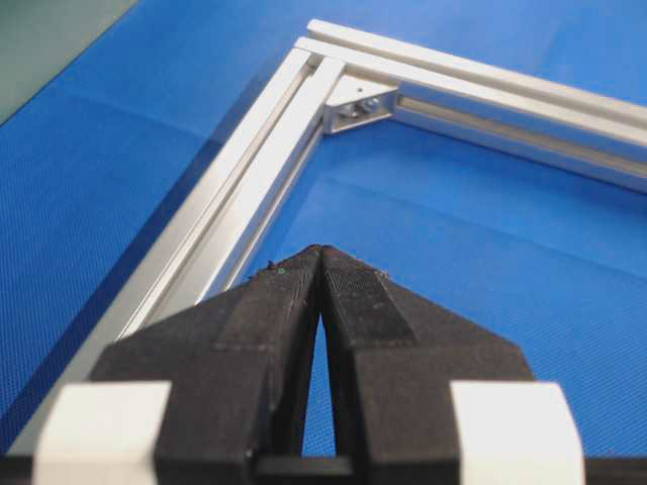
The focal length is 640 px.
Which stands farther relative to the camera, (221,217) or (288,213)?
(288,213)

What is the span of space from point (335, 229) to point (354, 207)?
0.054 ft

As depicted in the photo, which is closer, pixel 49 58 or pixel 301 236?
pixel 301 236

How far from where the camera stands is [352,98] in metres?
0.309

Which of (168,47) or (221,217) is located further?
(168,47)

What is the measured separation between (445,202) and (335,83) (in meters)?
0.079

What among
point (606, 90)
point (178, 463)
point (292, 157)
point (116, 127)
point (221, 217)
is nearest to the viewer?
point (178, 463)

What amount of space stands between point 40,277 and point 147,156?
80mm

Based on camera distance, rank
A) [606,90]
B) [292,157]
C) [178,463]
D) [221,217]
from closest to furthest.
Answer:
[178,463] → [221,217] → [292,157] → [606,90]

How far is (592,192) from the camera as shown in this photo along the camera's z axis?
30.9cm

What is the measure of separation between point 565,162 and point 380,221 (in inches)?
3.93

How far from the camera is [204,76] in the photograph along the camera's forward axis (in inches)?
13.83

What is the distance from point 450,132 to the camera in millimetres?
324

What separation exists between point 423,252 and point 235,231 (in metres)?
0.085

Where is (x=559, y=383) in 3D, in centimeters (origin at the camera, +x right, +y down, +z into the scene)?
(9.4, 5.5, 24.3)

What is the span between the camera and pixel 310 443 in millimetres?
222

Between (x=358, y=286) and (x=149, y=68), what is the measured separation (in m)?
0.285

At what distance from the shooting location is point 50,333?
24.6 cm

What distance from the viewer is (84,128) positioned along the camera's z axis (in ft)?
1.051

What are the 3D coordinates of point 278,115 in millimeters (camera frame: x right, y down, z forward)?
(-15, -57, 298)

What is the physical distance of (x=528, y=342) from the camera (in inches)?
10.01

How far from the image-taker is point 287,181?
0.292m

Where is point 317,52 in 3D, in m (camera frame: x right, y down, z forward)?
(0.003, -0.093, 0.323)
